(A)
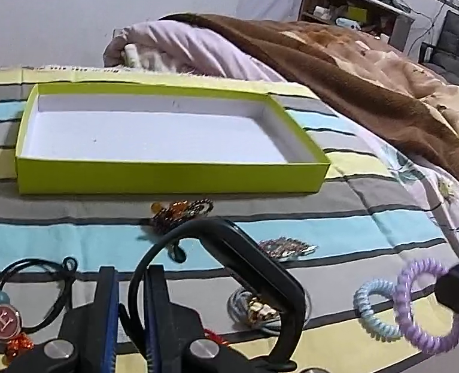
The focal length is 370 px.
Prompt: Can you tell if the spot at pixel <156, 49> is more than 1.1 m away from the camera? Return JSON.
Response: {"answer": false}

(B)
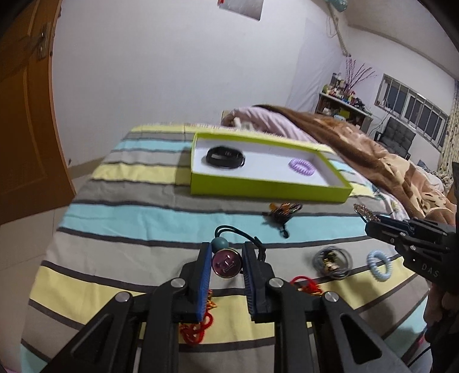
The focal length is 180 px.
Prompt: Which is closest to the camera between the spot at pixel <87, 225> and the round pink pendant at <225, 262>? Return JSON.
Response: {"answer": "round pink pendant at <225, 262>"}

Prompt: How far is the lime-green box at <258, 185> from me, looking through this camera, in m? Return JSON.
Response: {"answer_m": 0.244}

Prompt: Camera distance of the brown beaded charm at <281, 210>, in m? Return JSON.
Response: {"answer_m": 0.221}

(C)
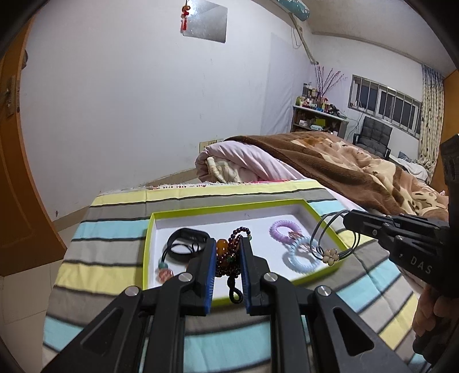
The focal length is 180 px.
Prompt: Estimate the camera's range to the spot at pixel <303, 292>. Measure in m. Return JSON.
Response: {"answer_m": 0.069}

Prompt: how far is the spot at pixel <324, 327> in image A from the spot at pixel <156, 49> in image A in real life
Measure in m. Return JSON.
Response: {"answer_m": 0.677}

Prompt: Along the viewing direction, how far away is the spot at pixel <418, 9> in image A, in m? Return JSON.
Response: {"answer_m": 2.157}

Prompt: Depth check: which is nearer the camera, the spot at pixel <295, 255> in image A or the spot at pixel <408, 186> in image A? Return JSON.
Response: {"answer": "spot at pixel <295, 255> in image A"}

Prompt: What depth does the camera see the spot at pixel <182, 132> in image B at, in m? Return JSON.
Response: {"answer_m": 0.411}

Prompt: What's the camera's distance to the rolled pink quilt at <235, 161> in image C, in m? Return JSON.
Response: {"answer_m": 0.642}

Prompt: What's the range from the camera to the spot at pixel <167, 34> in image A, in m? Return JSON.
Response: {"answer_m": 0.736}

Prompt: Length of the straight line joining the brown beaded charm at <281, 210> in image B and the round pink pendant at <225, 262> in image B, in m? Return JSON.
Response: {"answer_m": 0.135}

